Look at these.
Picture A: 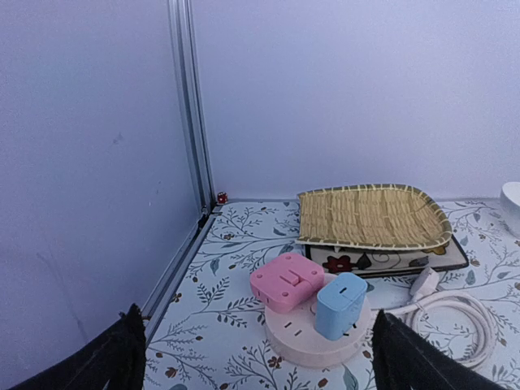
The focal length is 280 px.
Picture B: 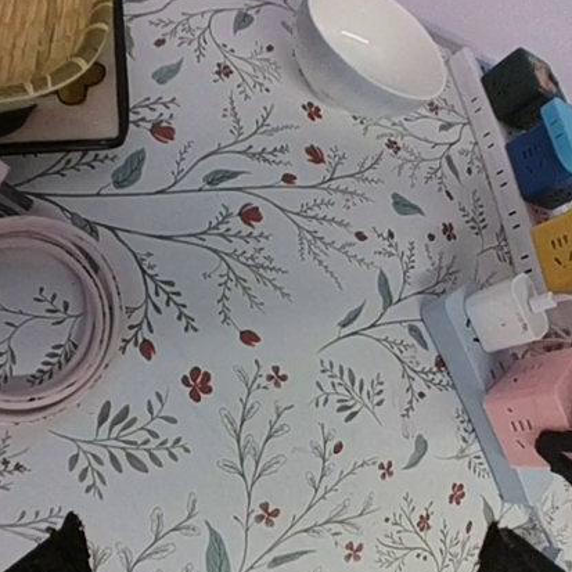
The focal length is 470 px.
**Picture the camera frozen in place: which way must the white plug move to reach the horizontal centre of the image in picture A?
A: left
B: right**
A

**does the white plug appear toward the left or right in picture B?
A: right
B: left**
A

